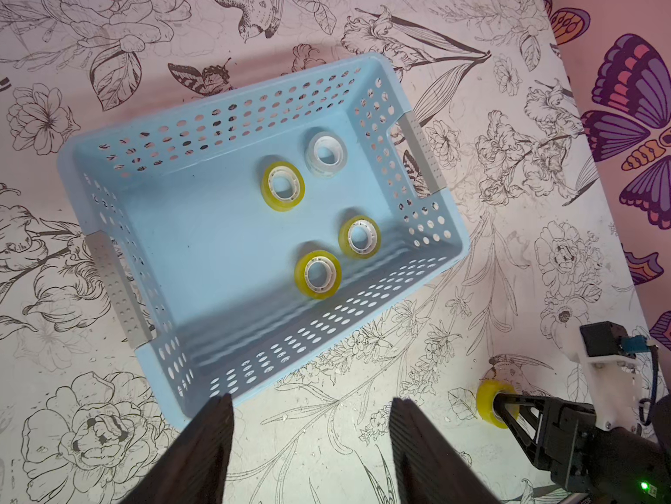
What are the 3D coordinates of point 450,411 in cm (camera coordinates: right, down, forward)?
(13.3, 17.6, 36.0)

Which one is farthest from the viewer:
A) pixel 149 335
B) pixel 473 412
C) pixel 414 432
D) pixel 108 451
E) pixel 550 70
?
pixel 550 70

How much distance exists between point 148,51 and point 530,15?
57.8 cm

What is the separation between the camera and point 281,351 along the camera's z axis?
25.6 cm

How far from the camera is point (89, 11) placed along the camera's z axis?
0.278m

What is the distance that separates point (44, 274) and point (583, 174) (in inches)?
27.87

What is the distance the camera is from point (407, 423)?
0.275 feet

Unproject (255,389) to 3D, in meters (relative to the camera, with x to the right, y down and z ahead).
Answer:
(-0.059, 0.093, 0.210)

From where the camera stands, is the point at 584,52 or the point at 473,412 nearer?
the point at 473,412

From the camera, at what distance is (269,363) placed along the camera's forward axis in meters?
0.241

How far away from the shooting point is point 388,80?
0.290m

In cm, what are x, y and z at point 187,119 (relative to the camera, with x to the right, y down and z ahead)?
(-12.1, -10.0, 22.9)

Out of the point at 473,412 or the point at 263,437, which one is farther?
the point at 473,412

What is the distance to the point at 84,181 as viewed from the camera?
197 mm

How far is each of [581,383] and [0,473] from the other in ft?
2.095

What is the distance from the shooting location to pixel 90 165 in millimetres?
211

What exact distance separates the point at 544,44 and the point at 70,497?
80.3 centimetres

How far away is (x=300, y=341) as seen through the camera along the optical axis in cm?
26.2

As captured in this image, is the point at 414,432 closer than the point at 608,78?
Yes

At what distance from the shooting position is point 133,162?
0.793 ft

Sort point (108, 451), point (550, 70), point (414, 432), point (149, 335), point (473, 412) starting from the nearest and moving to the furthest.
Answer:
point (414, 432) < point (149, 335) < point (108, 451) < point (473, 412) < point (550, 70)

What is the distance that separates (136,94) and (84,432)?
0.300 meters

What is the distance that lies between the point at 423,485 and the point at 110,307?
0.290 m
